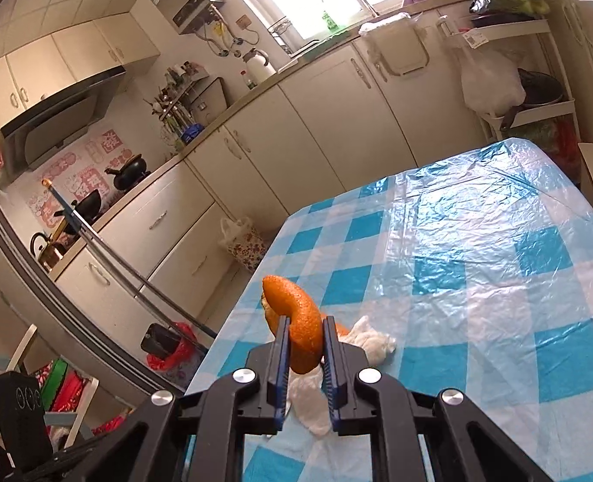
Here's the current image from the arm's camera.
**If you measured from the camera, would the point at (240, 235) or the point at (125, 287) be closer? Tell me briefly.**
The point at (125, 287) is closest.

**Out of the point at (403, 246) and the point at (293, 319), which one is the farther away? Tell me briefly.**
The point at (403, 246) is the more distant one.

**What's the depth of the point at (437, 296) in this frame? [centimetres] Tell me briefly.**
Depth: 21.7 cm.

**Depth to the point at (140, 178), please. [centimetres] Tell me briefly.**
I'd estimate 138.5 cm.

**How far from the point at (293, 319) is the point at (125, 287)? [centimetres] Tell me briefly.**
Looks like 120.8 cm.

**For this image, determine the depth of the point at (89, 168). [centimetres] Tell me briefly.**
It's about 137.8 cm away.

